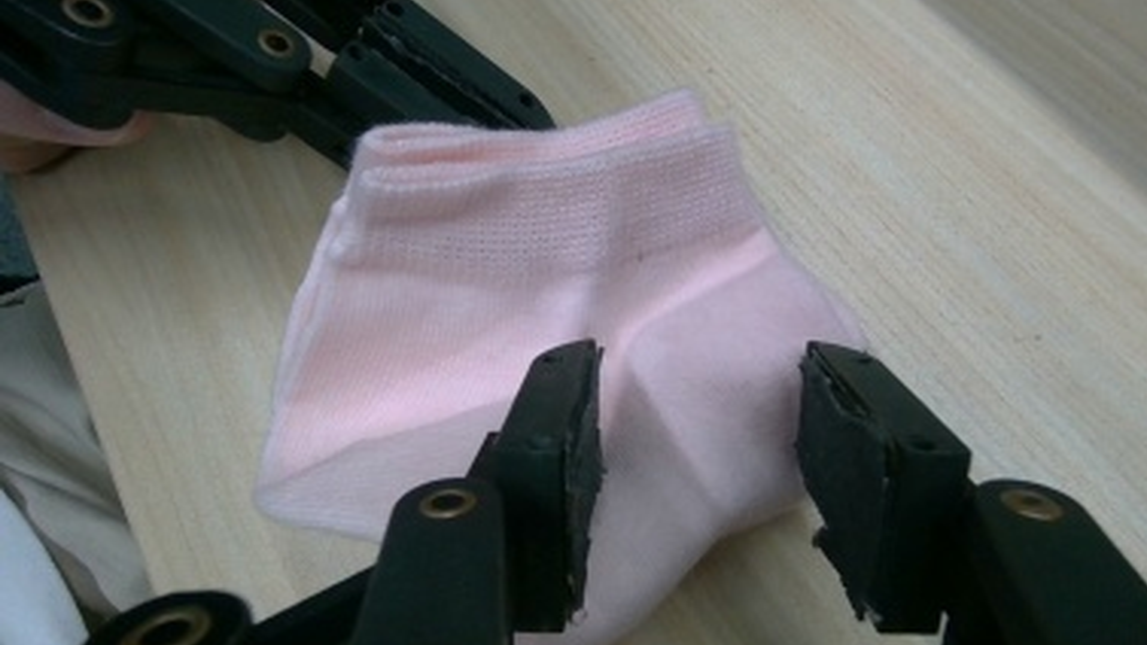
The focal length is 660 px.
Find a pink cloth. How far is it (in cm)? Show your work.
Position in the image: (518, 241)
Edge pixels: (338, 201), (770, 513)
Size in pixels = sqrt((770 - 338)^2 + (513 - 201)^2) = 533 px
Physical size: about 8.1 cm
Distance = focal length * physical size / size in pixels = 660 * 8.1 / 533 = 10.0 cm
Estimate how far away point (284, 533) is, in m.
0.123
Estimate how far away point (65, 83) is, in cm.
9.4
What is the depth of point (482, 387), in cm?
9.9
